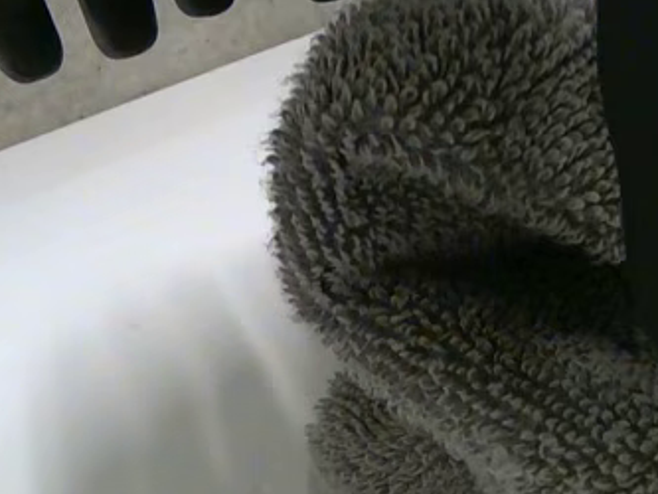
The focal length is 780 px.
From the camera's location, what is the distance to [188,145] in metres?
0.471

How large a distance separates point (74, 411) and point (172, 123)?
0.313m

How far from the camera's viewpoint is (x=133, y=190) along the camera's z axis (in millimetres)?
423

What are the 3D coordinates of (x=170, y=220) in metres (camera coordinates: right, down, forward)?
(-0.075, -0.013, 0.369)

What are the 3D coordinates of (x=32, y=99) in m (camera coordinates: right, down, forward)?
(-0.233, -0.116, 0.609)

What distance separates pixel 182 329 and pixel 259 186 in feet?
0.382

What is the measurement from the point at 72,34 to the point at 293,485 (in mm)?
503

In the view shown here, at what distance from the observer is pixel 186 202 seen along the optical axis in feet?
1.263

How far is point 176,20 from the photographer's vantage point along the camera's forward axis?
628 mm

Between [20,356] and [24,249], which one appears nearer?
[20,356]

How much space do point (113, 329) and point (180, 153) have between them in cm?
19.1

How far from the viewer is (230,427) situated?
0.221 m

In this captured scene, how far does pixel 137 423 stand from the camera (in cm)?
23.5

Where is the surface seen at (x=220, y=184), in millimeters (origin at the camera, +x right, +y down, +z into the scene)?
(-55, -32, 394)

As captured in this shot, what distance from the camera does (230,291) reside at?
29.1 cm

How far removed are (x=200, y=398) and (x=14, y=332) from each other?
0.115 meters

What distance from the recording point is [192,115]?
0.531m

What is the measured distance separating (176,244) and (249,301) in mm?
77

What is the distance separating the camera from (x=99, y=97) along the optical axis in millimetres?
627
